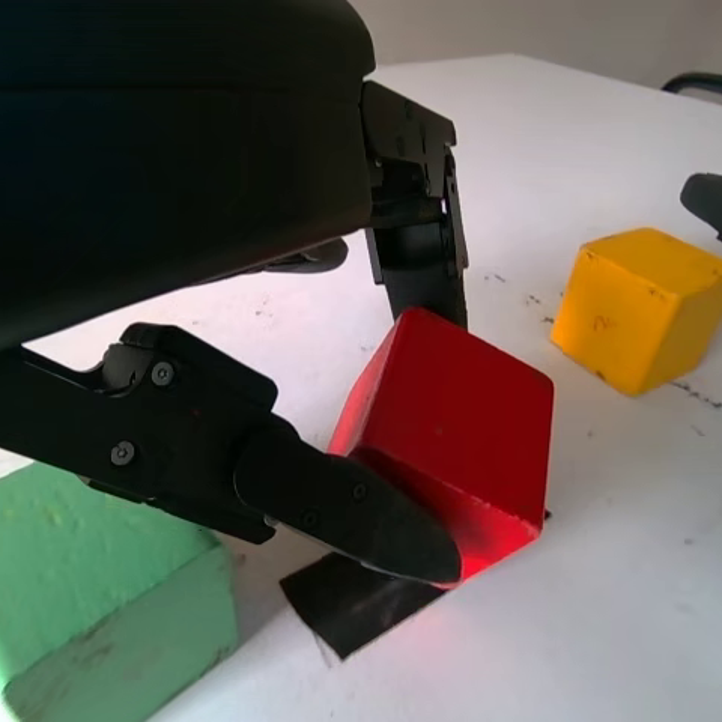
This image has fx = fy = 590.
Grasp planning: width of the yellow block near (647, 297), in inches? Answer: The yellow block near (647, 297) measures 2.3in across.
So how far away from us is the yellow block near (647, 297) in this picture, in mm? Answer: The camera is separated from the yellow block near (647, 297) by 208mm.
